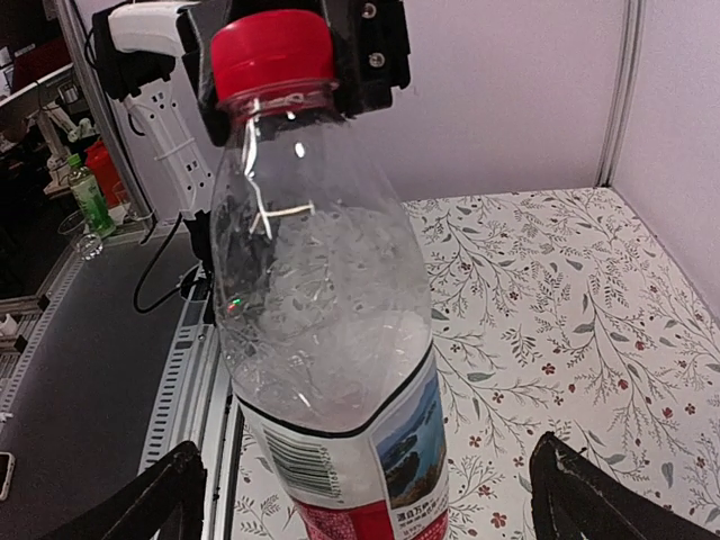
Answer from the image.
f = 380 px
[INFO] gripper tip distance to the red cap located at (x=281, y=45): 4.1in
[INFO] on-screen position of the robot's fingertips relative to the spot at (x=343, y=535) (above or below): above
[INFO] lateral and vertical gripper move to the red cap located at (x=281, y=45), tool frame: 0.7in left, then 3.9in up
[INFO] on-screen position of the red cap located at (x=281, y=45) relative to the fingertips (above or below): above
